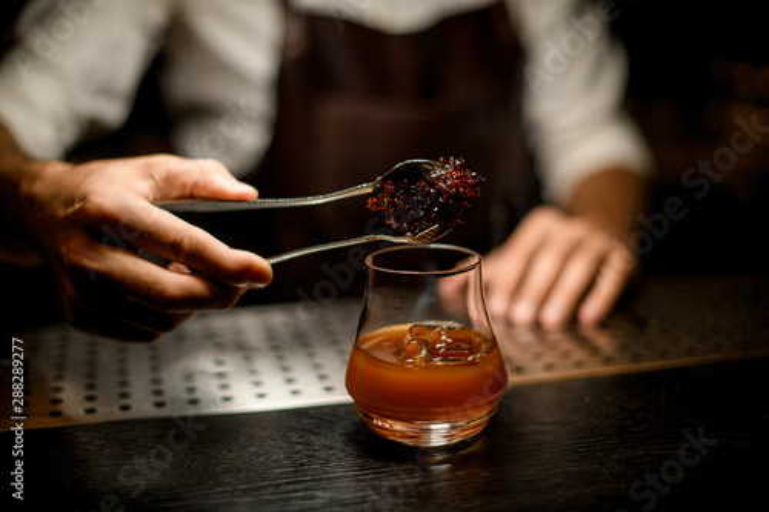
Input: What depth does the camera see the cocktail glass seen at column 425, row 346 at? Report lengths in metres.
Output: 0.502 m
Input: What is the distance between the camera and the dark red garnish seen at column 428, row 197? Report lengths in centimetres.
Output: 51.9 cm
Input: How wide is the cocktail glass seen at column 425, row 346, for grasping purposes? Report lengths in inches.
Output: 2.8 in
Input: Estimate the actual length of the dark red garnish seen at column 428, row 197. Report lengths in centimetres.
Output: 6.1 cm
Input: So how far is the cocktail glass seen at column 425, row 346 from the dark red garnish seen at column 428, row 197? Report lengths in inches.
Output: 3.0 in
